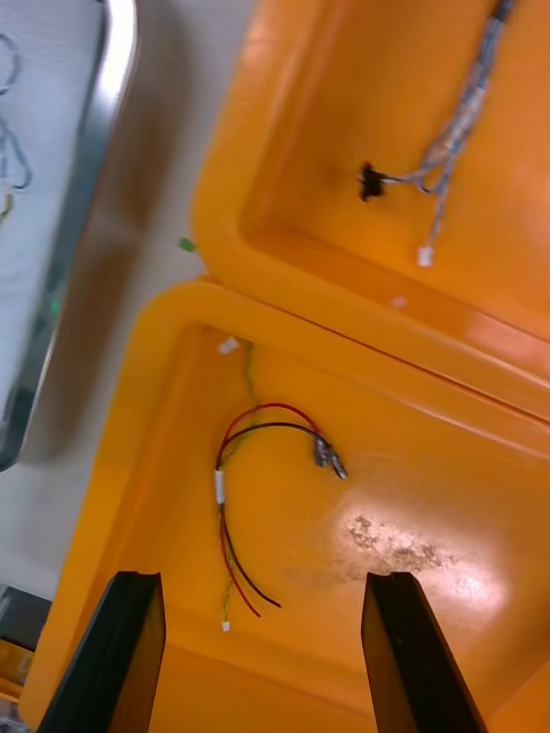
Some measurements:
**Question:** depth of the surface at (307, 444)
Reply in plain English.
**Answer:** The camera is 25.3 cm from the surface at (307, 444).

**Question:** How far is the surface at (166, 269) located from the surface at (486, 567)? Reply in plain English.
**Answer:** roughly 26.0 cm

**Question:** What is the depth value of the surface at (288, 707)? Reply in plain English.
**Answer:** It's about 32.9 cm away.

